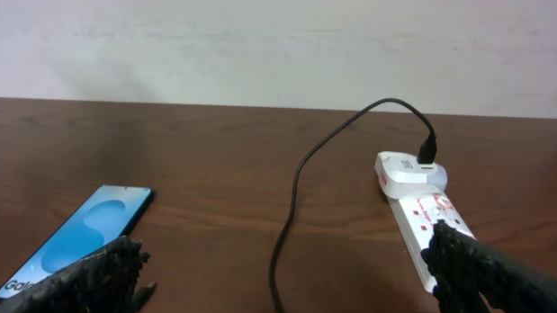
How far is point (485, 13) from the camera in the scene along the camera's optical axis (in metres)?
0.507

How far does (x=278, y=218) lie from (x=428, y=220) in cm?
16.2

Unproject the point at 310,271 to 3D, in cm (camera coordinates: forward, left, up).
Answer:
(28.6, -3.2, -11.2)

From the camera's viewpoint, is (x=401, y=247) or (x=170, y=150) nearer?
(x=401, y=247)

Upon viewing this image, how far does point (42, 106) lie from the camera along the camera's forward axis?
0.595 metres

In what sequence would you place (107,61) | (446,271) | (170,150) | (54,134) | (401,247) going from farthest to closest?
(107,61) > (54,134) > (170,150) > (401,247) > (446,271)

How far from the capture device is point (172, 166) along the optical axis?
427mm

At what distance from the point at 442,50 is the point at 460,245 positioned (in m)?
0.573

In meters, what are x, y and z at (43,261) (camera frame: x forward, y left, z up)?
(0.275, 0.225, -0.101)

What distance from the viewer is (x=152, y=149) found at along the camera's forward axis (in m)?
0.465

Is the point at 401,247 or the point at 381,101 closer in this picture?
the point at 401,247

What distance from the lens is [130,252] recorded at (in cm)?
8.5

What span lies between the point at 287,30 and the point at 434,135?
335 mm

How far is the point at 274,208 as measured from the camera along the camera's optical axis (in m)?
0.358

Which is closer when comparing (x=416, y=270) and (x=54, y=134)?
(x=416, y=270)

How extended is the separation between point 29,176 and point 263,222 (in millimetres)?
336

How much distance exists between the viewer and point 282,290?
0.877 feet

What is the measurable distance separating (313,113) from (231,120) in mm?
168

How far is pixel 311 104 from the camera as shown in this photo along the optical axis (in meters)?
0.614

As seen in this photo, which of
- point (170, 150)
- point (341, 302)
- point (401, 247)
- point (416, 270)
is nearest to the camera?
point (341, 302)

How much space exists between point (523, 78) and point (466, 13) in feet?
0.607

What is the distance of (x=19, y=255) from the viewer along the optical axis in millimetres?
289

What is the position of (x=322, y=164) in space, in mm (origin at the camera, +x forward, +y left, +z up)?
(443, -67, -12)
